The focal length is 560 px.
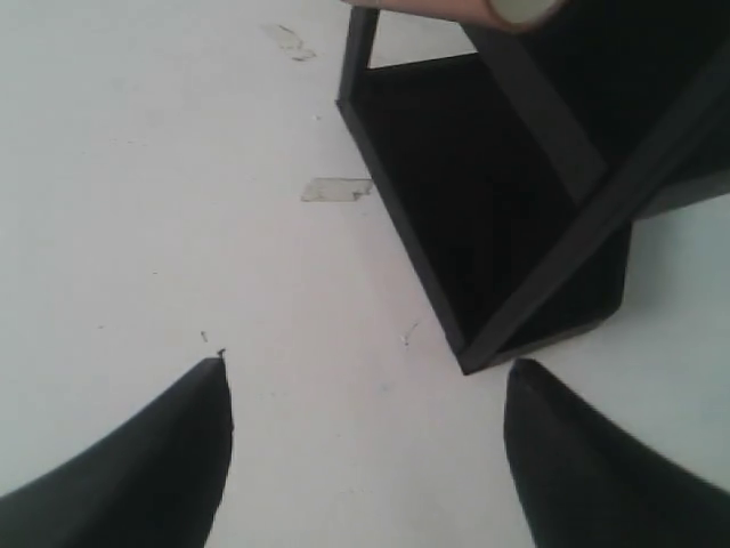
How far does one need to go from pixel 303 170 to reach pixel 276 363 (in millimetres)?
147

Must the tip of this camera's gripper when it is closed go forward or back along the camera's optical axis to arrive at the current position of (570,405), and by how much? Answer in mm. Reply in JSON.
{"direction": "back", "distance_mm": 25}

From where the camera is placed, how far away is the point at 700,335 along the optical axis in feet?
1.223

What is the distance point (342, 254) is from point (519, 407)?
260mm

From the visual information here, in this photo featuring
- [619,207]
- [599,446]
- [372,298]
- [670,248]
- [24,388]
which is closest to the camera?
[599,446]

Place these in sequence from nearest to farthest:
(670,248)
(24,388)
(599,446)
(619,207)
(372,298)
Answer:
(599,446), (619,207), (24,388), (372,298), (670,248)

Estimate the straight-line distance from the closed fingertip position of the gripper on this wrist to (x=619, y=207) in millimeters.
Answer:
137

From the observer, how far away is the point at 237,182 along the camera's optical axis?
383 millimetres

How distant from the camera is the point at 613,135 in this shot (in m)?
0.212

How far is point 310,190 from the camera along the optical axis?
0.389 meters

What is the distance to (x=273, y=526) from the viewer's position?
10.52 inches

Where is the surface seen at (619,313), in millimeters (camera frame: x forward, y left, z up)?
(372, -169, -42)

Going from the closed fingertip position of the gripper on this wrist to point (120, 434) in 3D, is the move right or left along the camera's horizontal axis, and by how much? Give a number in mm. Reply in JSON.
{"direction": "left", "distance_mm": 38}

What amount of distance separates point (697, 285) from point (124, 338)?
1.229 ft

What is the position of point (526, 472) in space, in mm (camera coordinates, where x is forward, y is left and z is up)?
(106, -30, -42)

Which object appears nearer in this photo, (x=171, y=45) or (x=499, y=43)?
(x=499, y=43)

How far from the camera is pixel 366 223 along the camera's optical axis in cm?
38.1

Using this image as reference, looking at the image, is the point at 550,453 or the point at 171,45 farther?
the point at 171,45

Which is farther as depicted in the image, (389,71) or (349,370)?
(389,71)

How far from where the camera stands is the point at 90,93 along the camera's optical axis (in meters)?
0.408

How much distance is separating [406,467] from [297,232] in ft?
0.521

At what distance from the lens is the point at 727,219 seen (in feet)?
1.443

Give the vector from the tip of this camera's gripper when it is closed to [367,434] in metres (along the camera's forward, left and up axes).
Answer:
(0.179, -0.001, -0.067)

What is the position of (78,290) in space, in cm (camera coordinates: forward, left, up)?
(32.1, 16.1, -2.4)

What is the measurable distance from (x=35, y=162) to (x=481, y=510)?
340 millimetres

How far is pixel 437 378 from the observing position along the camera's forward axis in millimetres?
325

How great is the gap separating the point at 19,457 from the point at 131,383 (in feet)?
0.188
